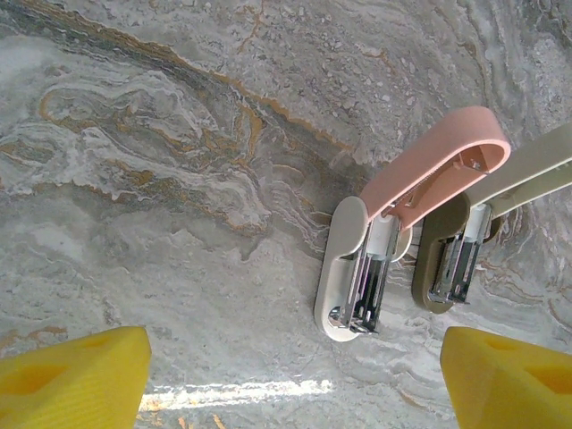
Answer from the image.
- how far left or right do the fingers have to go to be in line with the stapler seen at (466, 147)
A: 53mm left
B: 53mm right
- B
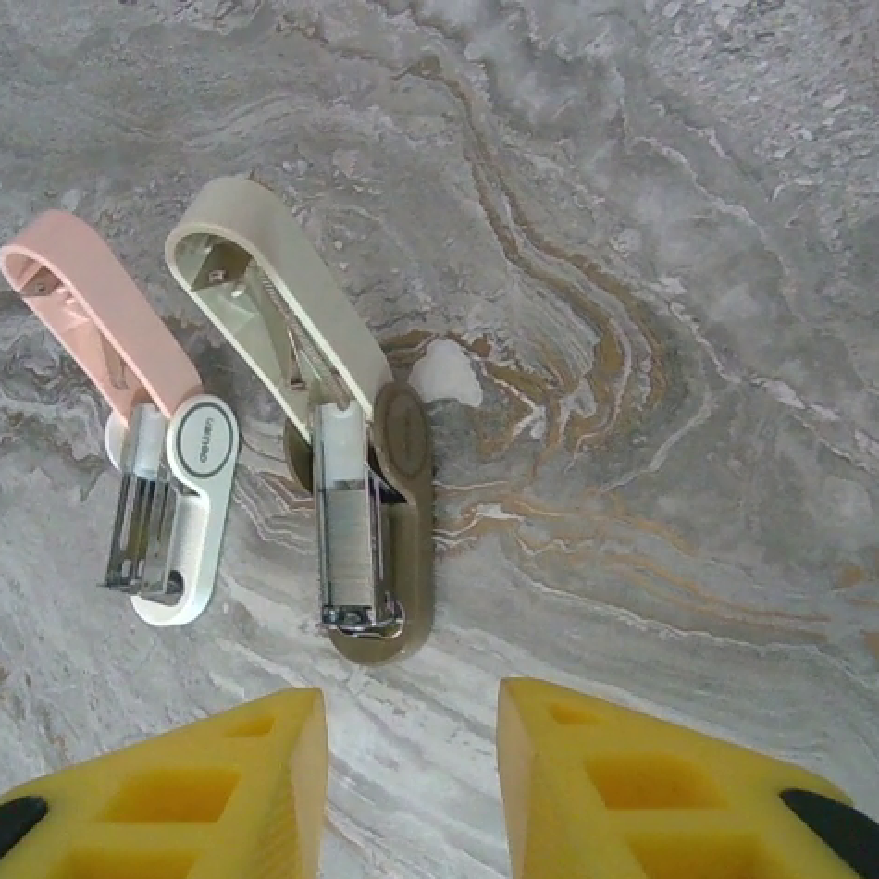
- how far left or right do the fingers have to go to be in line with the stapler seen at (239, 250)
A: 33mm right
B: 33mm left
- B
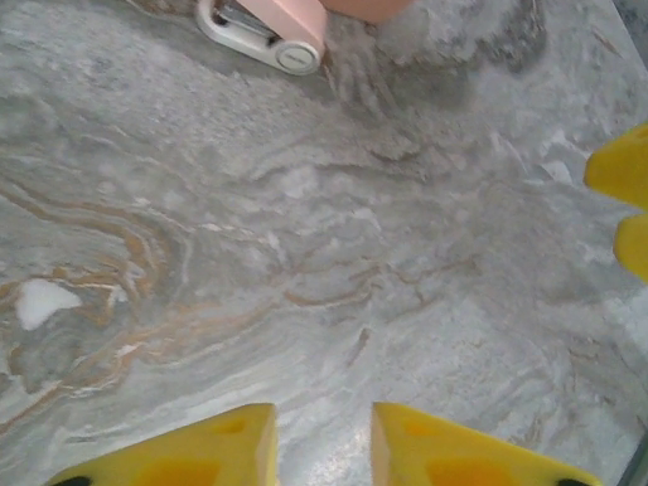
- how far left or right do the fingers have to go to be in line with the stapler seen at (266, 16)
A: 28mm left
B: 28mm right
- A
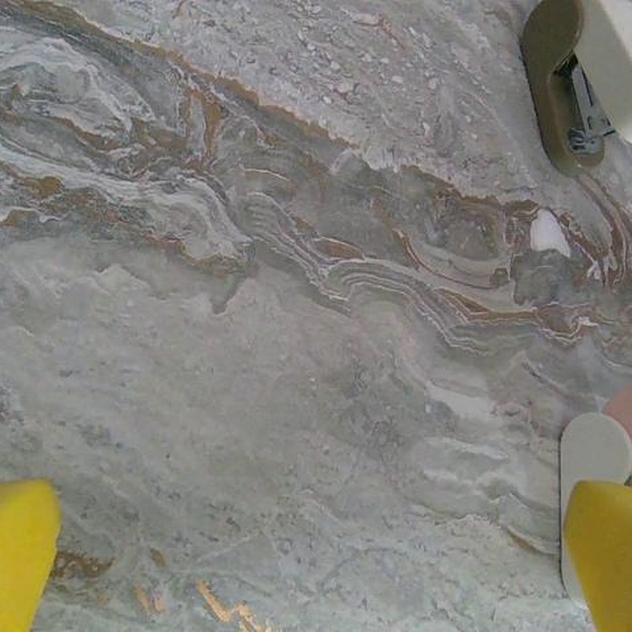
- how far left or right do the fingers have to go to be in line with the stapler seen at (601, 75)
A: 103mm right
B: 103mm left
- A
